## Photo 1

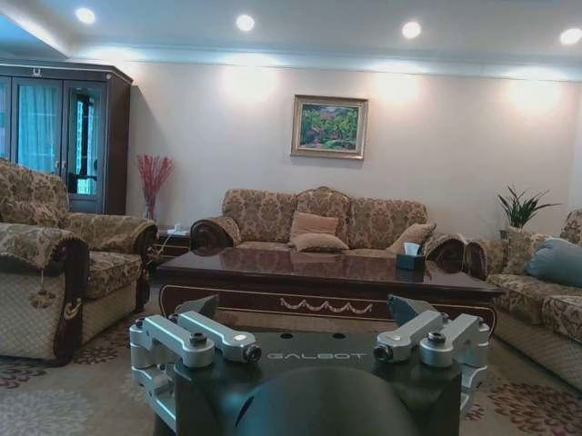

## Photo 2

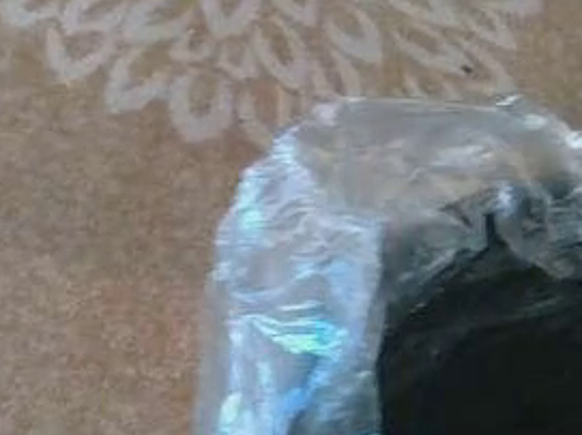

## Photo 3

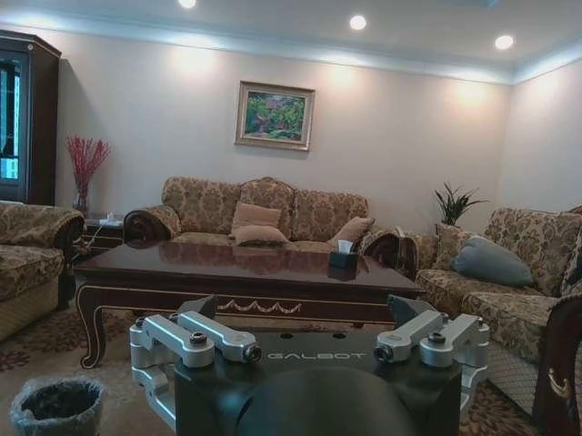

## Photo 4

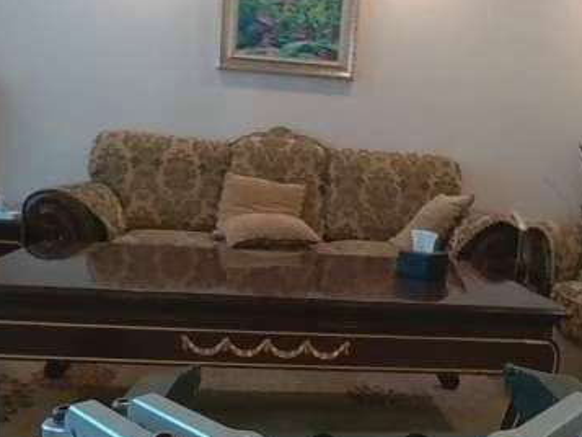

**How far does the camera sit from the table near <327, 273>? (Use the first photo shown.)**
1.85 meters.

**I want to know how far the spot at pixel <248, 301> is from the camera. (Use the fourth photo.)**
1.71 meters.

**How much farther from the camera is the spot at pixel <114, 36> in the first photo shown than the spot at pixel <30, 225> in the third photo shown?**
1.61 meters.

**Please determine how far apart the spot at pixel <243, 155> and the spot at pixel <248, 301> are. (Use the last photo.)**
1.96 meters.

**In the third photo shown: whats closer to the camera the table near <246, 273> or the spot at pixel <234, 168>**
The table near <246, 273>.

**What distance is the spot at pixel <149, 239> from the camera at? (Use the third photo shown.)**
2.90 meters.

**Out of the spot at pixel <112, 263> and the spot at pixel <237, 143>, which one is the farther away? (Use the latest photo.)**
The spot at pixel <237, 143>.

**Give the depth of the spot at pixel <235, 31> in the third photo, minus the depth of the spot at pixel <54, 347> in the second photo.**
3.25 meters.

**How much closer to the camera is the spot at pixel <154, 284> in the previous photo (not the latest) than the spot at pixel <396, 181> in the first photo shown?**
2.17 meters.

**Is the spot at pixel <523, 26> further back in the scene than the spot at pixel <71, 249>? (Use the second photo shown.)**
Yes.

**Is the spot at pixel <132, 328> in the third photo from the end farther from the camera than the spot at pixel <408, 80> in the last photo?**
No.

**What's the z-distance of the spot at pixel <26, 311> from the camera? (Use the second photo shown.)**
0.44 meters.

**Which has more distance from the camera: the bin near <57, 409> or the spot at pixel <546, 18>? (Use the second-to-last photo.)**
The spot at pixel <546, 18>.

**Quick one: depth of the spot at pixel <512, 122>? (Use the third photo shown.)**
3.93 meters.

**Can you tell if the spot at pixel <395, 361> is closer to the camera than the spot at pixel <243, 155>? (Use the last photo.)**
Yes.

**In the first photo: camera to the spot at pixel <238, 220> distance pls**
3.62 meters.

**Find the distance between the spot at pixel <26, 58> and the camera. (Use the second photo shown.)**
0.53 meters.

